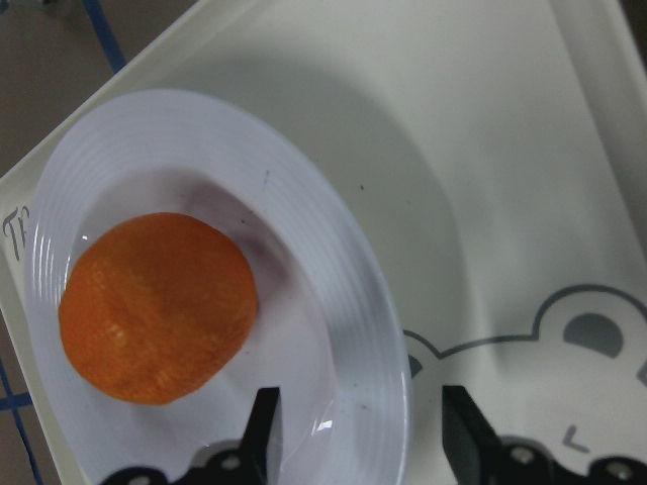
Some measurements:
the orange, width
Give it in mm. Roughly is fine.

A grasp on the orange requires a jaw opening of about 75 mm.

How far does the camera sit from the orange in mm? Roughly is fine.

From the lens, the orange is about 168 mm away.

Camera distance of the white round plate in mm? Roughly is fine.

The white round plate appears at a camera distance of 193 mm.

